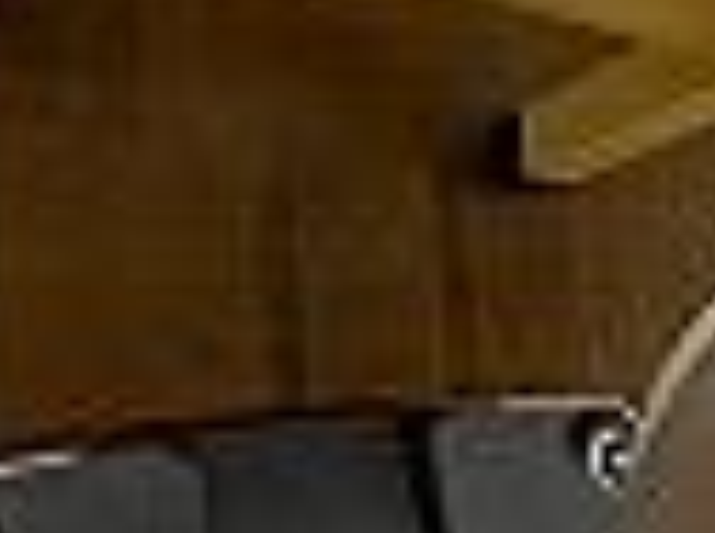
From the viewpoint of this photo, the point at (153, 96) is 40.2 in away.
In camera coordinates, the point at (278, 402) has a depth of 40.7 in.
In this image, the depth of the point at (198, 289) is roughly 39.9 in.
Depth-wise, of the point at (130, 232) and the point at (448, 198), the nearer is the point at (130, 232).
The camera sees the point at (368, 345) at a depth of 42.8 in.
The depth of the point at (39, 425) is 36.4 in.
